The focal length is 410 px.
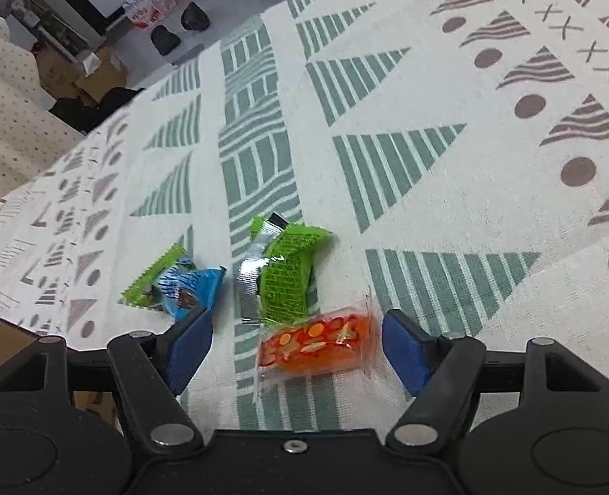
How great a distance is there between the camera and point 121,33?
7.596 ft

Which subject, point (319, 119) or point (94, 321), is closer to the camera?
point (319, 119)

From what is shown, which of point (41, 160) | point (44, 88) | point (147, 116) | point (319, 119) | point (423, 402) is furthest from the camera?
point (44, 88)

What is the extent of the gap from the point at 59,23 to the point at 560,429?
3.37 m

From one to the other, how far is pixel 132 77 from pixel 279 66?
1.80m

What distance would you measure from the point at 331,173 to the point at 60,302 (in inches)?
10.86

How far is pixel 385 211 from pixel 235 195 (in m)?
0.11

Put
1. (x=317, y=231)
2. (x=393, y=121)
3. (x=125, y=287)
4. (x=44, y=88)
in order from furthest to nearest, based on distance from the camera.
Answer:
1. (x=44, y=88)
2. (x=125, y=287)
3. (x=393, y=121)
4. (x=317, y=231)

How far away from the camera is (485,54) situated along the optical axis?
0.678 ft

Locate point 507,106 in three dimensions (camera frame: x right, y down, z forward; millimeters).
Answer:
(105, -70, 186)

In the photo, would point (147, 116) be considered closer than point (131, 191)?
No

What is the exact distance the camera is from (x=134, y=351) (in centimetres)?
8.6

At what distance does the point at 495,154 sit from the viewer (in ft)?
0.59

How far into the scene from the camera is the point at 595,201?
14.3cm

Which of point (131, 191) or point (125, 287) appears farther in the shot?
point (131, 191)

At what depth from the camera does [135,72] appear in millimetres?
1784

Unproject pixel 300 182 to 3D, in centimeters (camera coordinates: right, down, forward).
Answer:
(-0.2, -3.7, 23.8)

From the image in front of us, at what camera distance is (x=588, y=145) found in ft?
0.51

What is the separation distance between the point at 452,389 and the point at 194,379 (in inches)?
6.58

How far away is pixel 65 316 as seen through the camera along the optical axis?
310 millimetres

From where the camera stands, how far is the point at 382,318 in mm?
172

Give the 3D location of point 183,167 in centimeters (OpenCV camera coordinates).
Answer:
(-9.6, -6.3, 31.5)

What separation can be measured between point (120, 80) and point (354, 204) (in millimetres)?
1919
